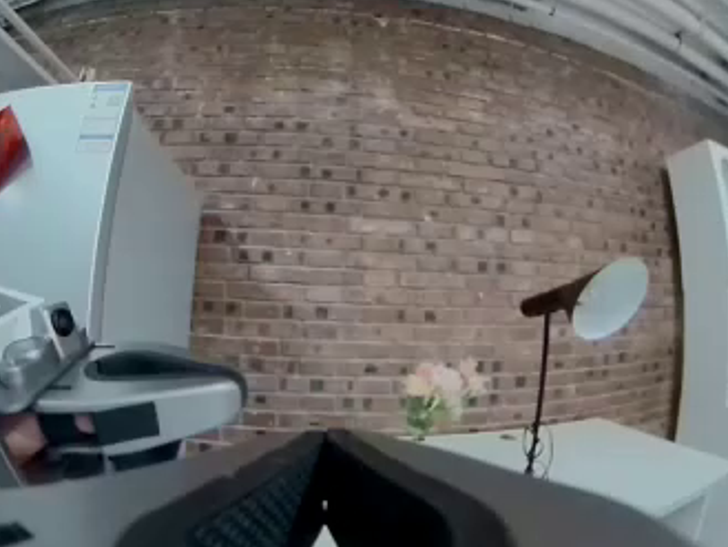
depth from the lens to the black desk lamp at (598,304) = 44 cm
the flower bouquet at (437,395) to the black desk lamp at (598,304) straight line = 34 cm
